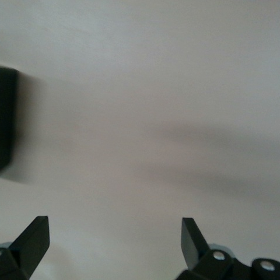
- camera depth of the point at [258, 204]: 45.3 cm
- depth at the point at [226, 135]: 42.3 cm
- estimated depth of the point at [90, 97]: 42.7 cm
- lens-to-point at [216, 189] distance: 45.2 cm
